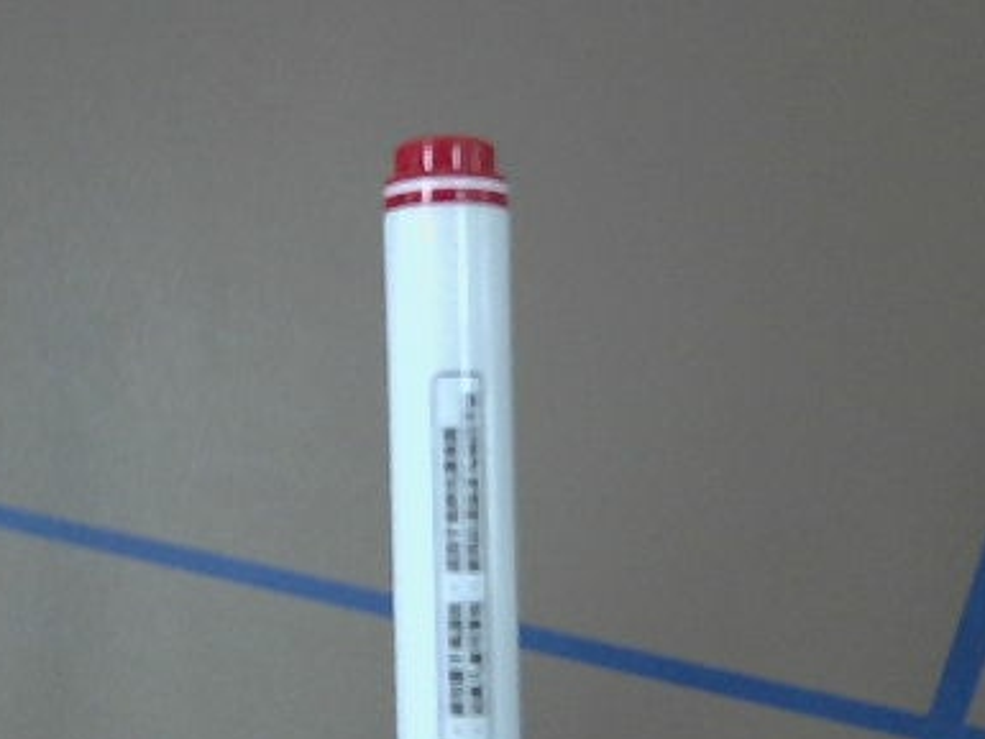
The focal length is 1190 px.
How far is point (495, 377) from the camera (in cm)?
13.1
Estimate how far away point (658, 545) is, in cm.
35.7
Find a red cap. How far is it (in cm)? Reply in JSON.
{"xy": [436, 154], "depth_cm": 13.1}
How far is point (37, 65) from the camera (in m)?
0.353
